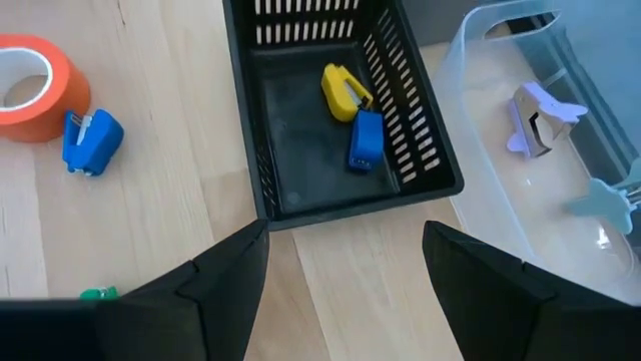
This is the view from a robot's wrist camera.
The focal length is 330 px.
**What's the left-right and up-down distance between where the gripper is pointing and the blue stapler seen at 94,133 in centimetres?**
Jog 14.5 cm left and 1.3 cm up.

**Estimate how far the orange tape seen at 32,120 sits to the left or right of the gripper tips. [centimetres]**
It's 17.5 cm left.

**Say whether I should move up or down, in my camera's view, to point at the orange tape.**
Up, as the camera sees it.

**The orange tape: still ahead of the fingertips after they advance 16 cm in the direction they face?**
no

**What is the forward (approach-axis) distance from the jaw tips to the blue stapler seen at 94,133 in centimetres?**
Roughly 9.3 cm.

